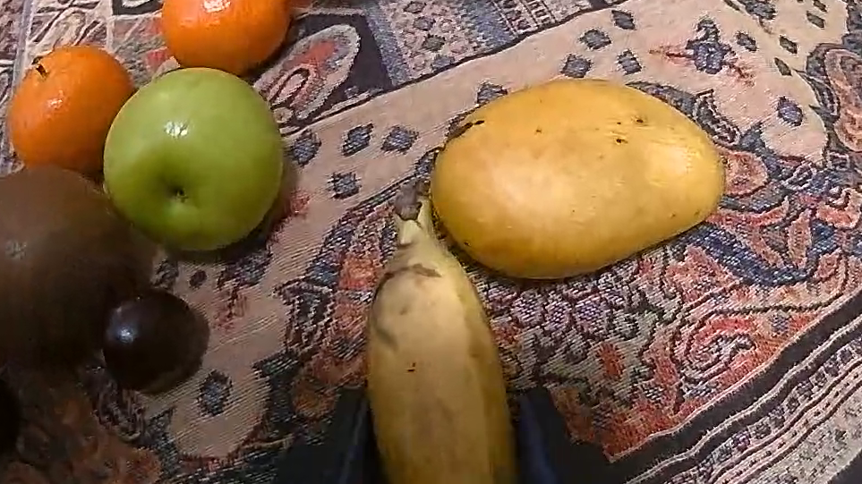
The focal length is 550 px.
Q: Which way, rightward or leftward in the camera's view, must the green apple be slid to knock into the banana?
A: rightward
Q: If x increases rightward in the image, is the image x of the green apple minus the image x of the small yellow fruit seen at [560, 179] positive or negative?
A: negative
